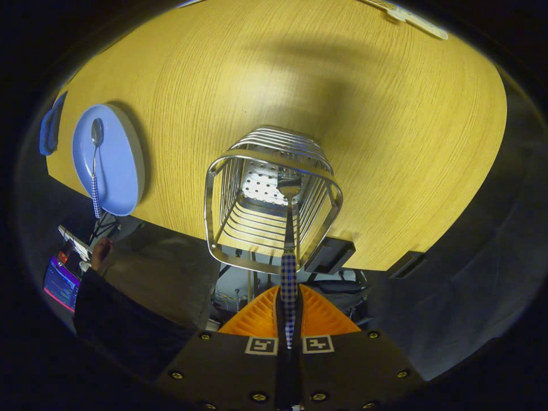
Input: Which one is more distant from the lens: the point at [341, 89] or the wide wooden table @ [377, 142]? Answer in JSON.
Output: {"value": "wide wooden table @ [377, 142]"}
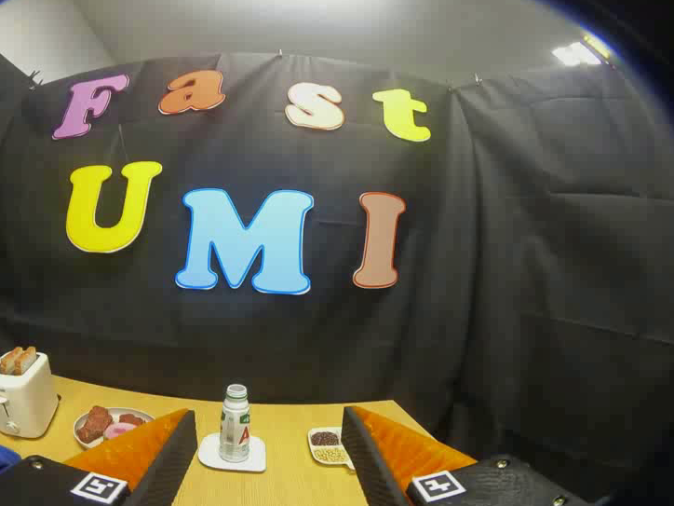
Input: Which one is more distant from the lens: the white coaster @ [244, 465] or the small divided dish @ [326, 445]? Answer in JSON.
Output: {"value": "small divided dish"}
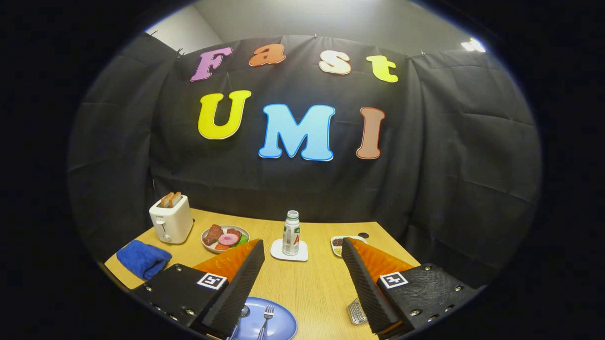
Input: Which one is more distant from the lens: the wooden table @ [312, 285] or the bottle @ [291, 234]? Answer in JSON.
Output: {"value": "bottle"}
